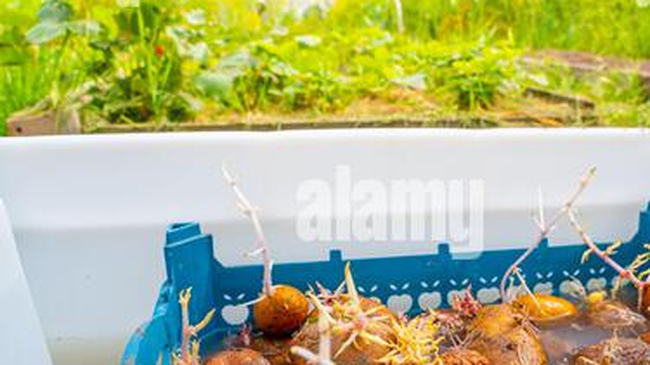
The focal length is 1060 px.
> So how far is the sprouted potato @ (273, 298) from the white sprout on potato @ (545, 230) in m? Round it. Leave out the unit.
0.25
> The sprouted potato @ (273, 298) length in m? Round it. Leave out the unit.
0.15
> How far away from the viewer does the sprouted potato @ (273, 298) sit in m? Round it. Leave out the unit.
0.91
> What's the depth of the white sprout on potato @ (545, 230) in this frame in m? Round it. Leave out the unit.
0.95
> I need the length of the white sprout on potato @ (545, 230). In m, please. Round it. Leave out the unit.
0.14
